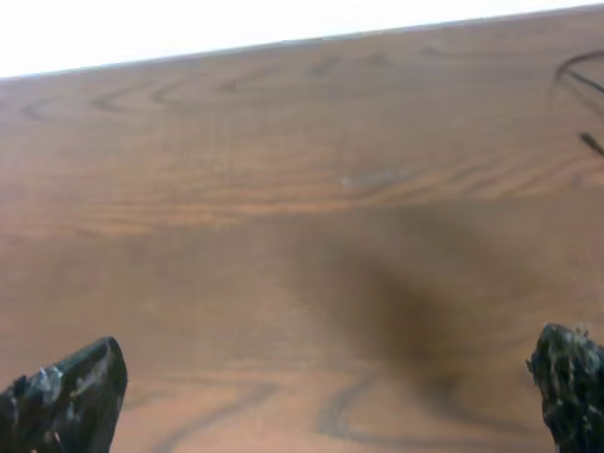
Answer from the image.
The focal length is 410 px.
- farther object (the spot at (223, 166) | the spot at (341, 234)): the spot at (223, 166)
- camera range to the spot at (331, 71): 59 centimeters
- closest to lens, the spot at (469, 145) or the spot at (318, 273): the spot at (318, 273)
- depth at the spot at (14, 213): 51 centimeters
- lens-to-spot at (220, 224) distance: 46 centimeters
